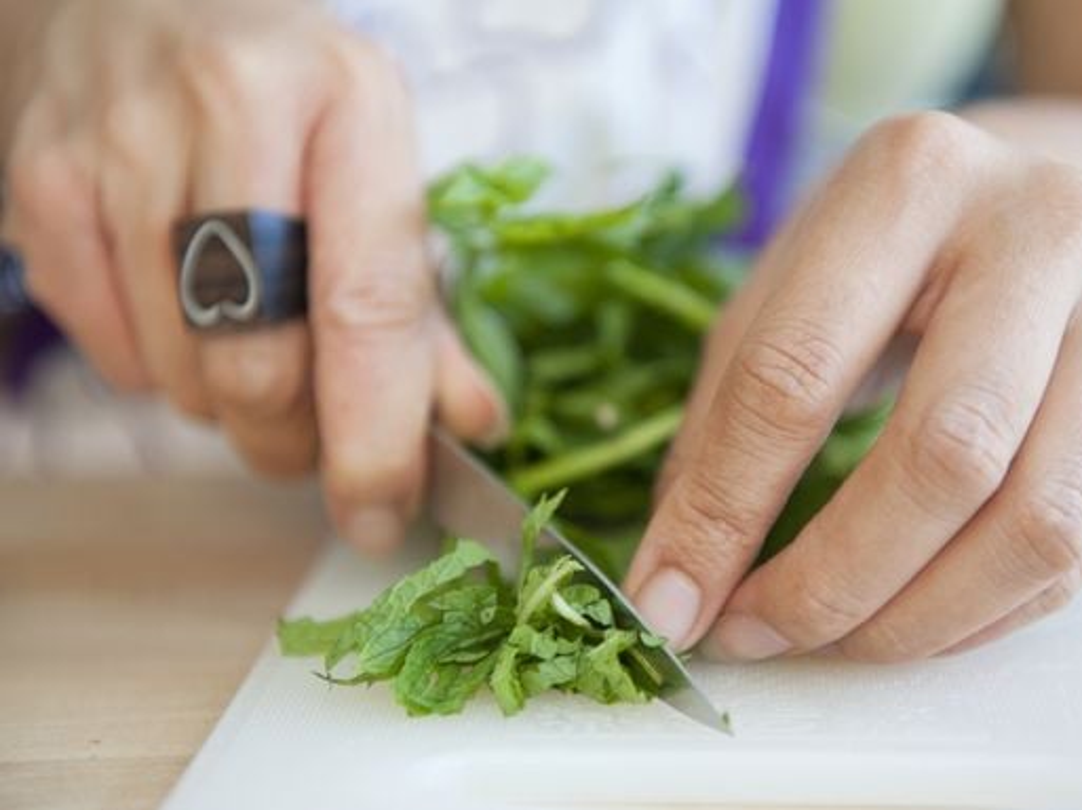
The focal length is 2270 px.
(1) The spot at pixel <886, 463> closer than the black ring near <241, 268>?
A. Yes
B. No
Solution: A
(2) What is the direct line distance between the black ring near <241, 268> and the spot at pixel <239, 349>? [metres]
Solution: 0.014 metres.
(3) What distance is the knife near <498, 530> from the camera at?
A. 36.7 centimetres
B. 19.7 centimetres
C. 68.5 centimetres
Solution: A
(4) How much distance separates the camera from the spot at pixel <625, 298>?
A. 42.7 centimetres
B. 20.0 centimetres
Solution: A
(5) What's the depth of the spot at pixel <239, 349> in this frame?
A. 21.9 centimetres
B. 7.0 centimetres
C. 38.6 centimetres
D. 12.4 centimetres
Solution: C
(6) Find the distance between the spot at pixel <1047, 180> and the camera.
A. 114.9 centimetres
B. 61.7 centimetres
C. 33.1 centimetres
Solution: C
